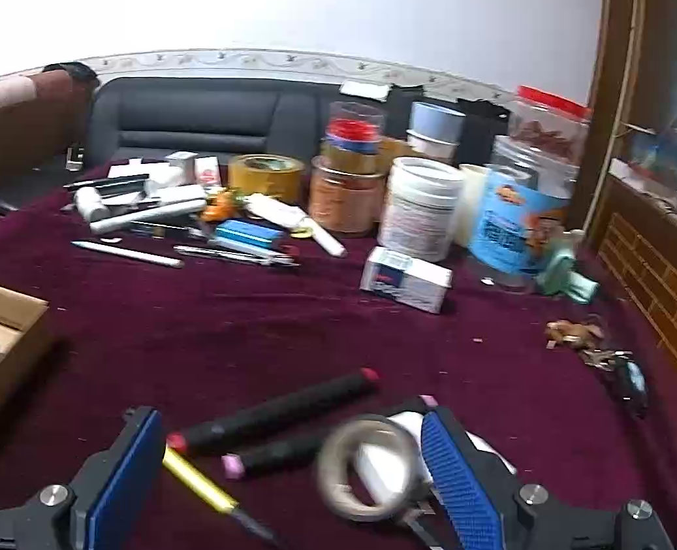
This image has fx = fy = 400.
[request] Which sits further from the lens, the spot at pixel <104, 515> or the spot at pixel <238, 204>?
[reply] Probably the spot at pixel <238, 204>.
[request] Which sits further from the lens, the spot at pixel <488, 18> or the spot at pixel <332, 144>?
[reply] Probably the spot at pixel <488, 18>.
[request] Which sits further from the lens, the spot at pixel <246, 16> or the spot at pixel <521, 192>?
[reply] Probably the spot at pixel <246, 16>.
